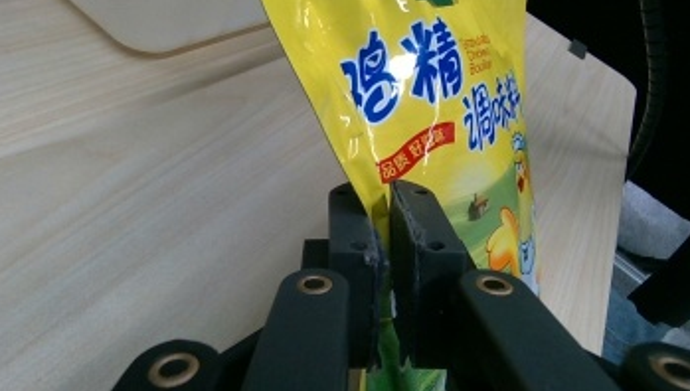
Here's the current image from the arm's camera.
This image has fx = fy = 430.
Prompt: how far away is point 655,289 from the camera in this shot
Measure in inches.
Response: 20.6 inches

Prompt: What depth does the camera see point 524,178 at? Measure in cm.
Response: 17.7 centimeters

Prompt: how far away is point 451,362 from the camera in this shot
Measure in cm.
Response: 7.9 centimeters

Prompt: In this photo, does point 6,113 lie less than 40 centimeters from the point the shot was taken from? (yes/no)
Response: yes

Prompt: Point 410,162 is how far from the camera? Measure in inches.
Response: 4.7 inches

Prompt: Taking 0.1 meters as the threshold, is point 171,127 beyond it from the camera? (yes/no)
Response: yes

